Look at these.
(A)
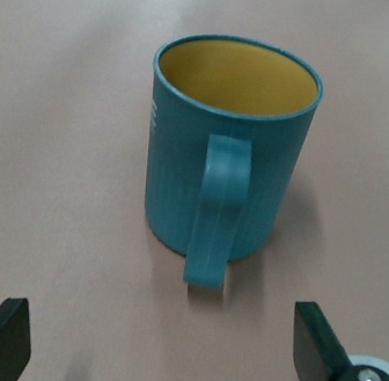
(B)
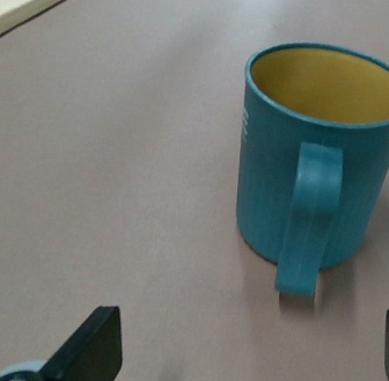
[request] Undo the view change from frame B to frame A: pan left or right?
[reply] left
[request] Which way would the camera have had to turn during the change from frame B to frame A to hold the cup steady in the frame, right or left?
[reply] left
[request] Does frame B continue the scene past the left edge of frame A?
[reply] yes
